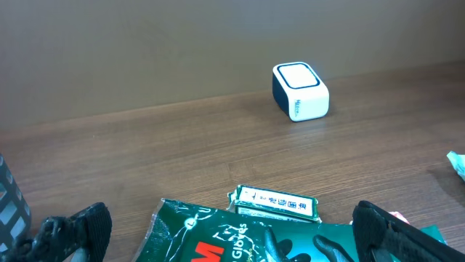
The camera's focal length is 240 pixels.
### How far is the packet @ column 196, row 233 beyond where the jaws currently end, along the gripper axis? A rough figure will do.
11 cm

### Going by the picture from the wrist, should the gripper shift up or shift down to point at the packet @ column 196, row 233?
down

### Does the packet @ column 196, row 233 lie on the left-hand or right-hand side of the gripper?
left

